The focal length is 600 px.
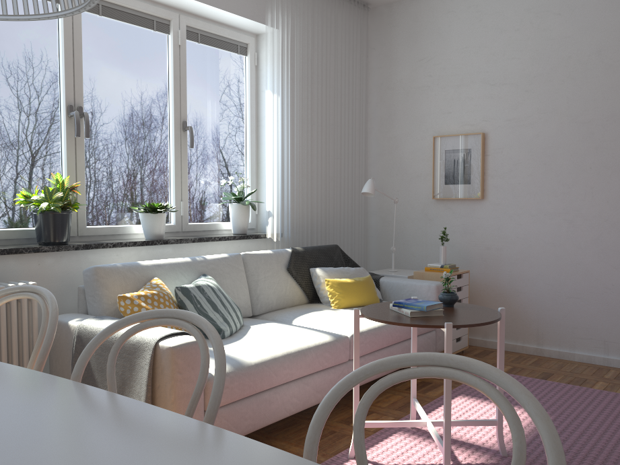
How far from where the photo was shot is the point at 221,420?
2.55m

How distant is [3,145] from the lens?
3180 mm

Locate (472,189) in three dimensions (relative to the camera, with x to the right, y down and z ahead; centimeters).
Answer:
(131, -35, 477)

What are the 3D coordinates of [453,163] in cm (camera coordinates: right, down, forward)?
(117, -57, 487)

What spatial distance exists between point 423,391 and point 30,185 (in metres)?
2.57

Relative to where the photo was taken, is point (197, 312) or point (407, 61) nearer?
point (197, 312)

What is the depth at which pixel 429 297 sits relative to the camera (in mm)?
4154

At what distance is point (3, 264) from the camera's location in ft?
9.67

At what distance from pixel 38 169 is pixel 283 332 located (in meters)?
1.63

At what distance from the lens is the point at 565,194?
4.37m

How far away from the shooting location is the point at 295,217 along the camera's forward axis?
4.56 m

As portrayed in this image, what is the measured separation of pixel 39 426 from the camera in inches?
39.8

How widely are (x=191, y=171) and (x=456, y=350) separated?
236 centimetres

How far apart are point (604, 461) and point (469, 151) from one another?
107 inches

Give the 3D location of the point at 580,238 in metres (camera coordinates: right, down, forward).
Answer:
(1.97, 0.04, 4.31)

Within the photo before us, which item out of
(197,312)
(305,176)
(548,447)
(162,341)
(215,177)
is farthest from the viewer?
(305,176)

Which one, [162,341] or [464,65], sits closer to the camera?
[162,341]

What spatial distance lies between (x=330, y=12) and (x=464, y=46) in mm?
1113

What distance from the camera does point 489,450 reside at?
2747mm

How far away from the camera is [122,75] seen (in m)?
3.73

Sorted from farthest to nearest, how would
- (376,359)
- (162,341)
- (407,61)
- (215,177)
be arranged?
(407,61), (215,177), (376,359), (162,341)

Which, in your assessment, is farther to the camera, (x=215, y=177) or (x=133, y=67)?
(x=215, y=177)

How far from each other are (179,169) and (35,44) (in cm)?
114
